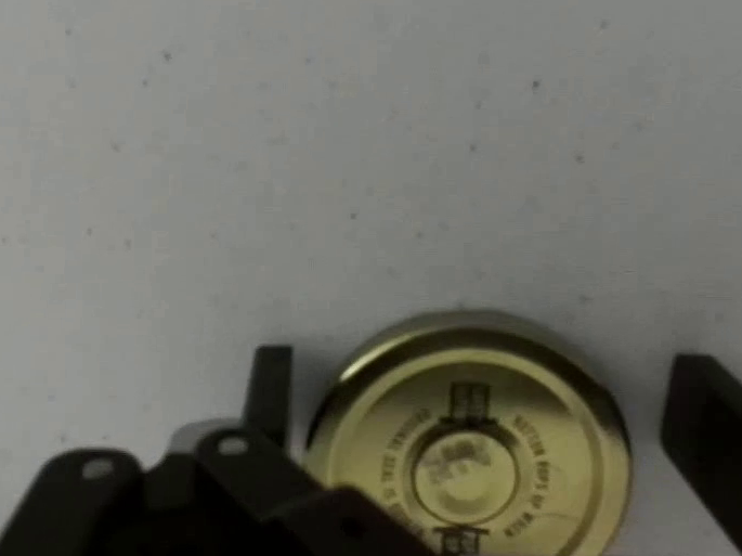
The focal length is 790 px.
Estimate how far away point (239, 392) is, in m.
0.166
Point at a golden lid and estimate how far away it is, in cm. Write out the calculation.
Pixel: (469, 430)
Endpoints: (351, 357), (621, 516)
Size in the image = √((621 - 351)² + (516 - 357)²) = 313 px
True size ≈ 6.4 cm
Distance = focal length · true size / size in the image = 790 · 6.4 / 313 = 16.2 cm
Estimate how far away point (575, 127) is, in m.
0.152
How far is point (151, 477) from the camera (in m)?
0.117
